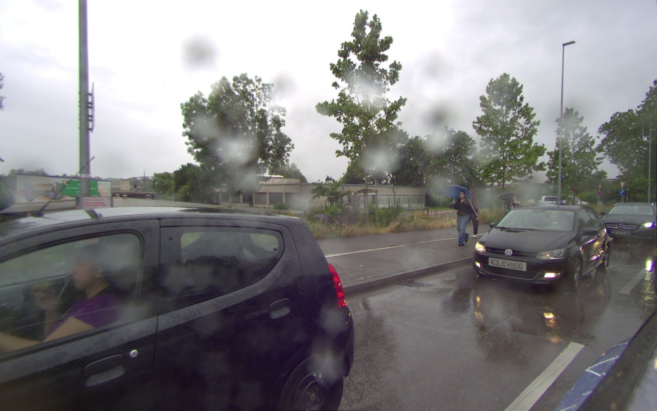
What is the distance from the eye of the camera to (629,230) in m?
12.2

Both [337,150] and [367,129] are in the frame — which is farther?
[337,150]

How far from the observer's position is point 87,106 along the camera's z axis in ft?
22.2

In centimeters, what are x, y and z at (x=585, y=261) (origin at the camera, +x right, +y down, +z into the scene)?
(450, 99, 584)

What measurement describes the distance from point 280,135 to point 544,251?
115 feet

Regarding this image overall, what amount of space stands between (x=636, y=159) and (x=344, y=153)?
5563 centimetres

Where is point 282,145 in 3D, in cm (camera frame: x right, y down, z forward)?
(-456, -598, 3761)

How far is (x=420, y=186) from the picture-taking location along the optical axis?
6607 centimetres

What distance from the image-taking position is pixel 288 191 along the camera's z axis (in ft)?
166

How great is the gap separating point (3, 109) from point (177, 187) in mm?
37895

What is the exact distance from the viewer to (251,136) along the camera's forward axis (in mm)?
35382

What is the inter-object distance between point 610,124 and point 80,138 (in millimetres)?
62842

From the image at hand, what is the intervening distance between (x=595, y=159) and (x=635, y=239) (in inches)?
714

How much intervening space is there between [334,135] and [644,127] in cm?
5432

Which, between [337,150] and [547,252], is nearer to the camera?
[547,252]

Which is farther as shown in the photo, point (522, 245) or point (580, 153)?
point (580, 153)

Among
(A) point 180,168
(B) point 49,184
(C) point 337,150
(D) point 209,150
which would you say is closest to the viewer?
(C) point 337,150

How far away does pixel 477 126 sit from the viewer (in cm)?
2170

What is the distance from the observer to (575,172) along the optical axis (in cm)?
2809

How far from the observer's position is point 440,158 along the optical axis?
6324 centimetres

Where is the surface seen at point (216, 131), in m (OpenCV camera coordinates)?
(-10.19, -6.39, 32.18)

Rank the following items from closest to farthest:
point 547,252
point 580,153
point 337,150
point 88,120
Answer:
point 547,252 < point 88,120 < point 337,150 < point 580,153

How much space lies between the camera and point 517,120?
70.2 feet
